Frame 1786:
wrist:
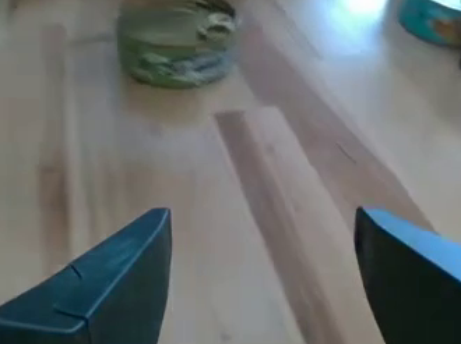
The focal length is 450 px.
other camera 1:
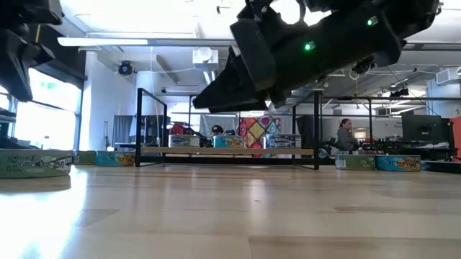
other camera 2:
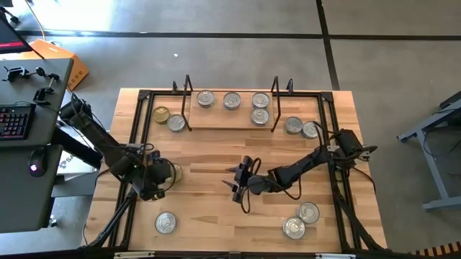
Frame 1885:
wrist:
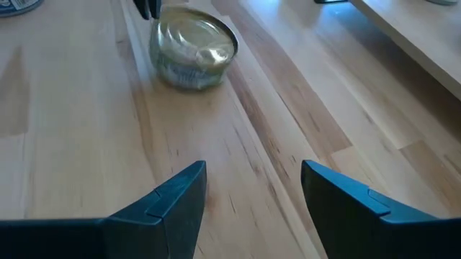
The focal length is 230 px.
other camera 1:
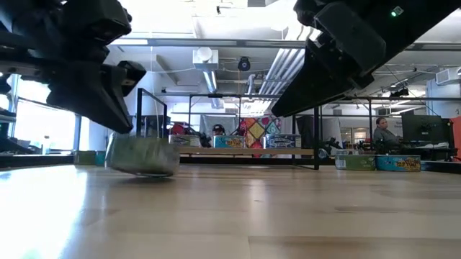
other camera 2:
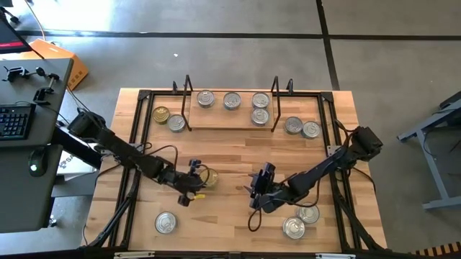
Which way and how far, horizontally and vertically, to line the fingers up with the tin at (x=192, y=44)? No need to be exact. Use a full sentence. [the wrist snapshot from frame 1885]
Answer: To aim the arm at the tin at (x=192, y=44), jog it 50 millimeters to the left and 54 millimeters up.
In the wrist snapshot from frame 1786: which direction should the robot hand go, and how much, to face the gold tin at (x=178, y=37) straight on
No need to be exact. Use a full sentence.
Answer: The lateral and vertical move bringing the gripper in line with the gold tin at (x=178, y=37) is 43 millimeters to the left and 20 millimeters up.
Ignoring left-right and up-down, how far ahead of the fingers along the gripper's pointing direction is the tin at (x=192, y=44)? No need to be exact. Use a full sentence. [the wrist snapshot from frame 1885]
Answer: The forward distance from the fingertips along the gripper's axis to the tin at (x=192, y=44) is 132 millimeters.
